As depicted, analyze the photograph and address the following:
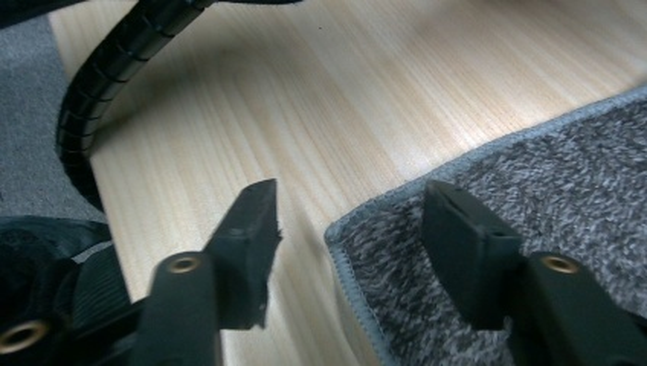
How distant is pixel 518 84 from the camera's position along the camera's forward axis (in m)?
0.149

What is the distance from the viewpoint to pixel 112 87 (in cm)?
12.3

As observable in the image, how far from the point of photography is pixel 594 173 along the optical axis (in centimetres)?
13.1

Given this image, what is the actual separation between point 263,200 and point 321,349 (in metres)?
0.057

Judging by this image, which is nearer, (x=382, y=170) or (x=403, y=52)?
(x=382, y=170)

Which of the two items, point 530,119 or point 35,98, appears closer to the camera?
point 530,119

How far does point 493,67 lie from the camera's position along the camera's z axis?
15.3 cm

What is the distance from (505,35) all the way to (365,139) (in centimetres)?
9.2

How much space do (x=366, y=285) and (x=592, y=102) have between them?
0.423 feet

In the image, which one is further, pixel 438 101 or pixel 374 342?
pixel 438 101

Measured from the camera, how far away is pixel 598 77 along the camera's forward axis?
0.150m

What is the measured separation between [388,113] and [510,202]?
0.060 metres

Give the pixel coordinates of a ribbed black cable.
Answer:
(92, 98)

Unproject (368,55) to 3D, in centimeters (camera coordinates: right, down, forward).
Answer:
(2.2, -6.1, 15.8)

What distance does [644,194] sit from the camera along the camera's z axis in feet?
0.417

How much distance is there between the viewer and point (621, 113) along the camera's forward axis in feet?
0.462

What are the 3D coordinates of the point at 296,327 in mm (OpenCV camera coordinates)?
(-9, 48, 111)

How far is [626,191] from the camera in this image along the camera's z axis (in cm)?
12.8
